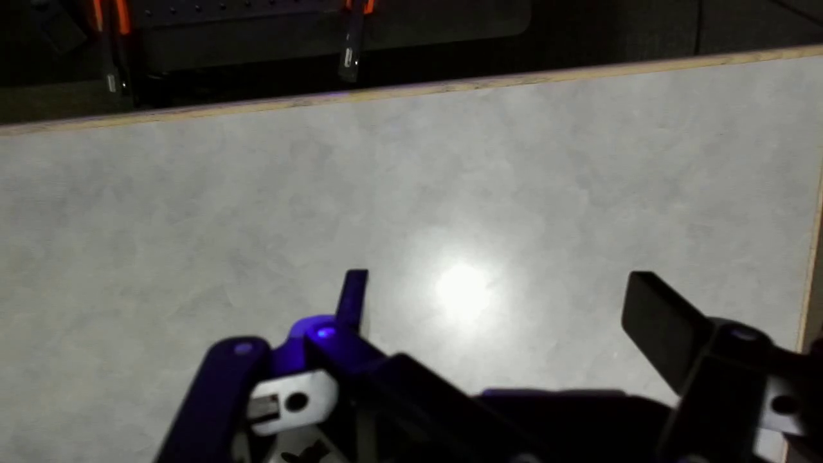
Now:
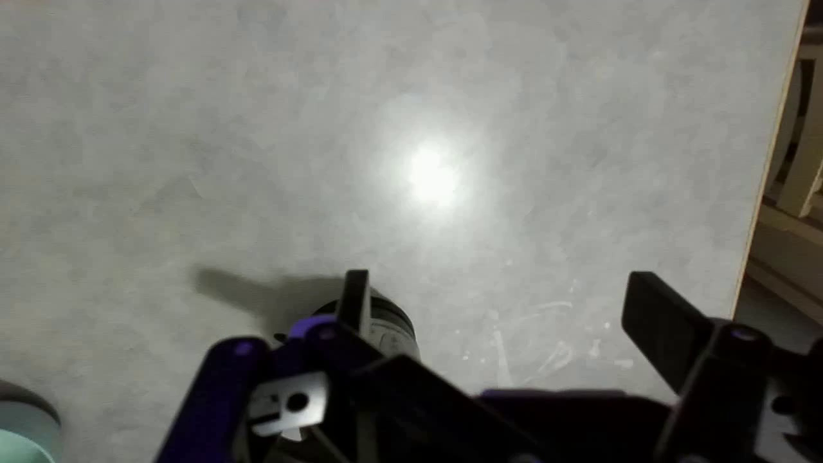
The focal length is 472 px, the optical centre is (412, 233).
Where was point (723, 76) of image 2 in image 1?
[746, 229]
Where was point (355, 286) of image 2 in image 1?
on the gripper
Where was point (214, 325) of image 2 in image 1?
hidden
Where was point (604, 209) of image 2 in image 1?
[629, 350]
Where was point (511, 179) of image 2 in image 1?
[533, 312]
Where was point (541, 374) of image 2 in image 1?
out of view
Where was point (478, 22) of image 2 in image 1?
[505, 168]
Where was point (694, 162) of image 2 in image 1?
[722, 309]
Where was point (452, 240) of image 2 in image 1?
[471, 368]
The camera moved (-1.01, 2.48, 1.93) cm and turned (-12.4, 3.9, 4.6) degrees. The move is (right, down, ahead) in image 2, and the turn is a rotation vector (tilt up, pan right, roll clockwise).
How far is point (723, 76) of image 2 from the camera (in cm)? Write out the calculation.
Same point in image 1: (746, 229)
Lens distortion: small
Corrected for the turn = (746, 229) rotated by (12.4, -3.9, -4.6) degrees = (704, 102)
Disparity in y = 102 - 76 = 26 px
Pixels from centre = 102 - 233 = -131 px
Depth = (focal length × move down - pixels from centre × move ahead) / disparity = (472 × 2.48 - (-131) × 1.93) / 26 = (1170.56 - (-252.83)) / 26 = 1423.39 / 26 = 54.7 cm
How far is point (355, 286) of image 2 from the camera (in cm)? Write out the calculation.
Same point in image 1: it moves with the camera, so can't triangulate
Depth by eye ≈ 14.4 cm
